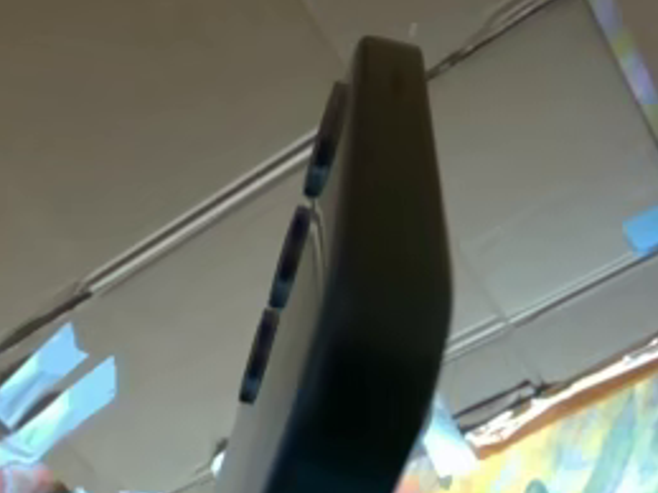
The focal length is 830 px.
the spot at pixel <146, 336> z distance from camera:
1.000 m
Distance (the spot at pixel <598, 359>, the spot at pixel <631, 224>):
0.174 m
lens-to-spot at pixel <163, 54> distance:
0.858 m
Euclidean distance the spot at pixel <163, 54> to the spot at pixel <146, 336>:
0.344 m
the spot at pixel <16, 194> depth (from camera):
0.900 m
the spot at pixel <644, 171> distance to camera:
0.974 m
